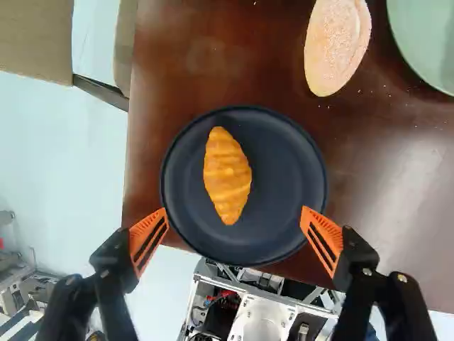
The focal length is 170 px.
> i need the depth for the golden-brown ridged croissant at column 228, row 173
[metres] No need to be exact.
Approximately 0.22 m.
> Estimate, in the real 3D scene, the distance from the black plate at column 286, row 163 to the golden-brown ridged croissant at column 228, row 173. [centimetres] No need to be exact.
Looks like 9 cm.
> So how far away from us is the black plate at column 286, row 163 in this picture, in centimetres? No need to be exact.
25 cm, roughly.
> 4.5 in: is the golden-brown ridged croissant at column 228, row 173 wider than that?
no
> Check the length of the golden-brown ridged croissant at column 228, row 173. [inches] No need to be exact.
It's about 5 in long.
